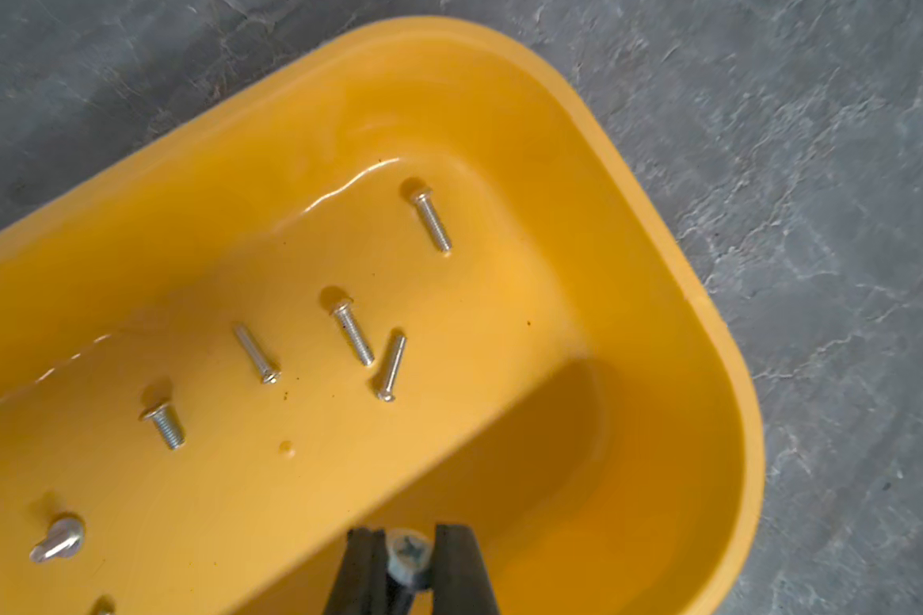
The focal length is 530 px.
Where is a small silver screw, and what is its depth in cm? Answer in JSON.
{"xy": [425, 195], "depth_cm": 19.8}
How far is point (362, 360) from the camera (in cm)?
19.0
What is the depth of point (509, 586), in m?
0.175
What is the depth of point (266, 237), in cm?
19.4
